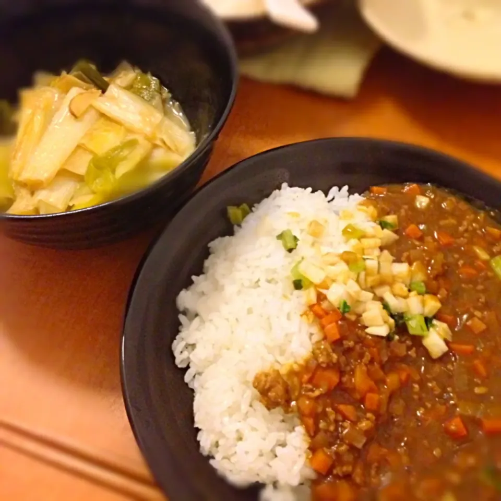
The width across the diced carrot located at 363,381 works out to 7 millimetres.
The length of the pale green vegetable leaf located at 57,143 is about 51 millimetres.
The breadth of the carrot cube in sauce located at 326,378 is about 10 millimetres.
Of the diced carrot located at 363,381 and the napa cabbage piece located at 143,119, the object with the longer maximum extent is the napa cabbage piece.
